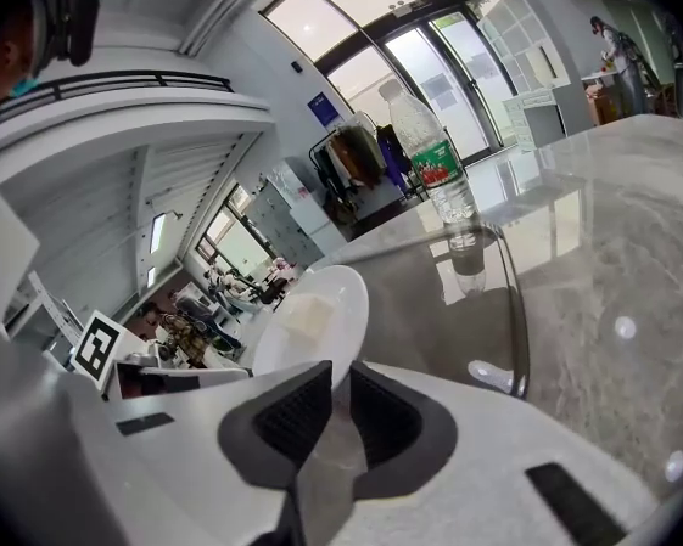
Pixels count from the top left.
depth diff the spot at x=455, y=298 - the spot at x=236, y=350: -2.73 m
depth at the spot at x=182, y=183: 2.30 m
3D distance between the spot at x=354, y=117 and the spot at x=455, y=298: 2.83 m
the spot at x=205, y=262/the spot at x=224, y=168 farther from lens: The spot at x=205, y=262
